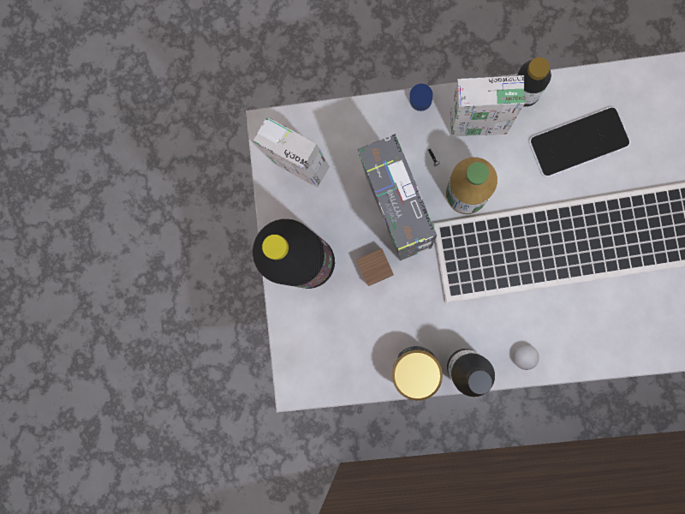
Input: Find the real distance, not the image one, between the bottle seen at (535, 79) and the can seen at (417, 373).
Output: Just about 18.4 inches.
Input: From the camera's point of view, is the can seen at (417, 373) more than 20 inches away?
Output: yes
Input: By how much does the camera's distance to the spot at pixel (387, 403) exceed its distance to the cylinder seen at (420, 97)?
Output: Roughly 36.1 inches farther from the camera.
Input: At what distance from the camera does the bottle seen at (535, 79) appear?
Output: Around 42.2 inches.
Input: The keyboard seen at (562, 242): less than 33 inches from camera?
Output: no
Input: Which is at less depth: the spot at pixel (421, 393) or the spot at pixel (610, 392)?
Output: The spot at pixel (421, 393), it seems.
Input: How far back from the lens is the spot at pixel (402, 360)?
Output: 42.0 inches, roughly.
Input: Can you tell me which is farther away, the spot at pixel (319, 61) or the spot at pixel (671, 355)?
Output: It would be the spot at pixel (319, 61).
